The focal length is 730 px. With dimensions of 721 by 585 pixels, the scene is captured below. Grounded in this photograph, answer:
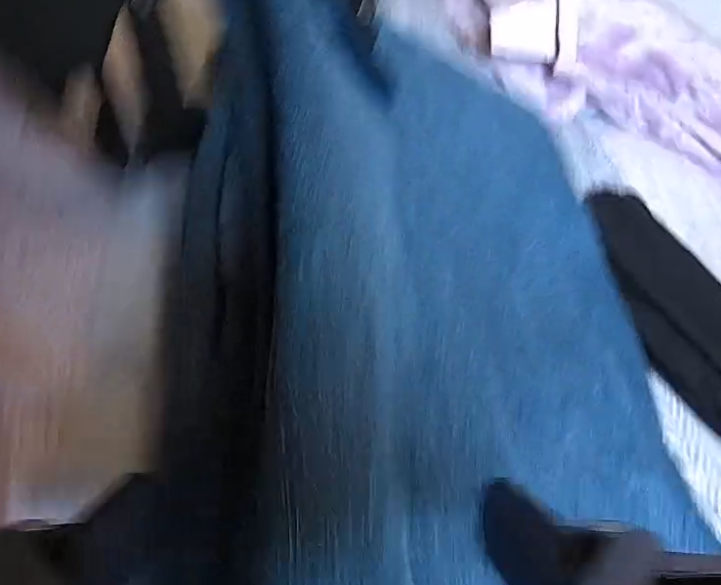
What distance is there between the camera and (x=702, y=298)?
19.46 inches

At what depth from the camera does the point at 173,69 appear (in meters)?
0.179

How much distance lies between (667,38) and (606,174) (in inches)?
10.17

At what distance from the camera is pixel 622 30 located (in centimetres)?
78.7

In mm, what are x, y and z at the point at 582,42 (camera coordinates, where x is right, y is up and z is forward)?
(258, 290, 776)

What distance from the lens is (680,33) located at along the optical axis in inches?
31.88

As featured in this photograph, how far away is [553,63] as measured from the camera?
30.77 inches

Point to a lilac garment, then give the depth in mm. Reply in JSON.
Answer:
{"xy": [636, 52], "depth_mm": 793}

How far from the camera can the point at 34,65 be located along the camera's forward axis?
0.151 metres

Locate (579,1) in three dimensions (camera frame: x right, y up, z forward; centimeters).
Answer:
(25.6, 33.8, 76.7)

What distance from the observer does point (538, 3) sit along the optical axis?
0.769 metres

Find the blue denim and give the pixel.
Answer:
(421, 267)

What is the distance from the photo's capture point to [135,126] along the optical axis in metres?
0.180
